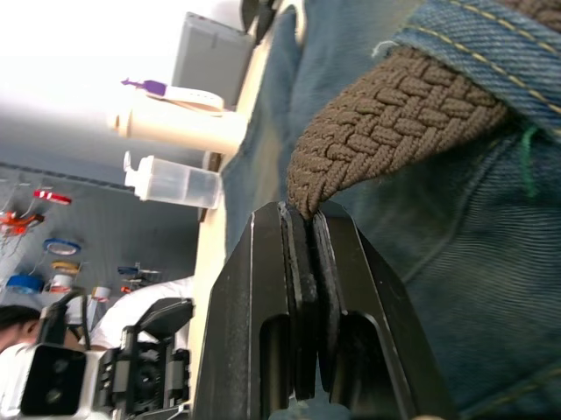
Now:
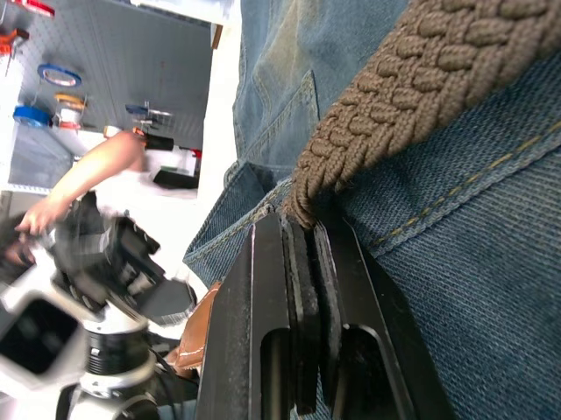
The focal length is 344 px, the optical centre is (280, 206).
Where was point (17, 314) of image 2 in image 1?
out of view
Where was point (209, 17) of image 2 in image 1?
[200, 204]
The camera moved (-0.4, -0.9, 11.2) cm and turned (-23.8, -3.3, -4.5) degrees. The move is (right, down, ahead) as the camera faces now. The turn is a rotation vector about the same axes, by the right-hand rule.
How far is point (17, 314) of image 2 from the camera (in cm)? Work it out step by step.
Match in image 1: out of view, so can't triangulate
Depth ≈ 17.1 cm
